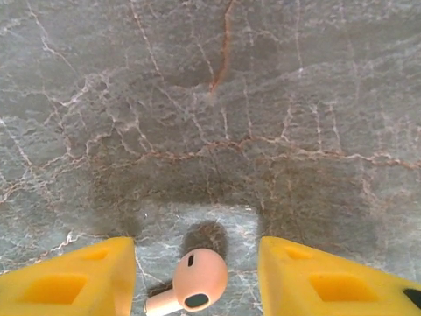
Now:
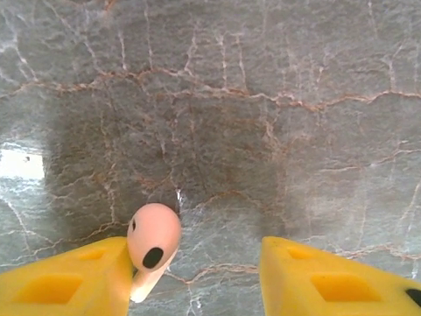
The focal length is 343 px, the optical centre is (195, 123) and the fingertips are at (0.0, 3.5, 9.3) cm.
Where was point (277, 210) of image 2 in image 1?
[378, 263]
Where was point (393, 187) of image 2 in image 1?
out of view
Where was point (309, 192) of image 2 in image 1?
[412, 246]
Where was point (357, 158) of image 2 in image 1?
out of view
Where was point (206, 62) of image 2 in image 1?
[302, 129]
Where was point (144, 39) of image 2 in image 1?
[244, 113]
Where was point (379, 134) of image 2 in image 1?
out of view
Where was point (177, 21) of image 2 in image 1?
[273, 96]
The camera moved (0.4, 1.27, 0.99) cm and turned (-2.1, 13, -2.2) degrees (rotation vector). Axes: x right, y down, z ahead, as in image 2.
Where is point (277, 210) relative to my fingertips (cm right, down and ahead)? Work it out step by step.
Same point in image 1: (378, 263)
Lens distortion: small
Without the rotation = (378, 263) rotated by (2.1, -13, 2.2) degrees = (281, 242)
Parallax in y = 242 - 210 = 32 px
Pixels from centre = 242 - 123 = 119 px
Depth = (focal length · move down - pixels from centre · move ahead) / parallax = (343 · 1.27 - 119 · 0.99) / 32 = (435.61 - 117.81) / 32 = 317.8 / 32 = 9.9 cm
Right of the camera = (x - centre x) · depth / focal length = (277 - 195) · 9.9 / 343 = 2.4 cm
Down from the camera = (y - centre y) · depth / focal length = (210 - 123) · 9.9 / 343 = 2.5 cm
Offset = (right, down, depth) - fingertips = (2.4, 2.5, 9.9) - (0.0, 3.5, 9.3) = (2.4, -1.0, 0.6) cm
Would closing now pinch that exact spot? maybe
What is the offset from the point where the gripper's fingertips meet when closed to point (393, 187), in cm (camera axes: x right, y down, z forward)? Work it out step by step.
Same point in image 1: out of view, so can't triangulate
Depth ≈ 9.8 cm
Right of the camera = (x - centre x) · depth / focal length = (393 - 195) · 9.8 / 343 = 5.7 cm
Down from the camera = (y - centre y) · depth / focal length = (187 - 123) · 9.8 / 343 = 1.8 cm
Offset = (right, down, depth) - fingertips = (5.7, 1.8, 9.8) - (0.0, 3.5, 9.3) = (5.7, -1.7, 0.5) cm
Would closing now pinch that exact spot? no
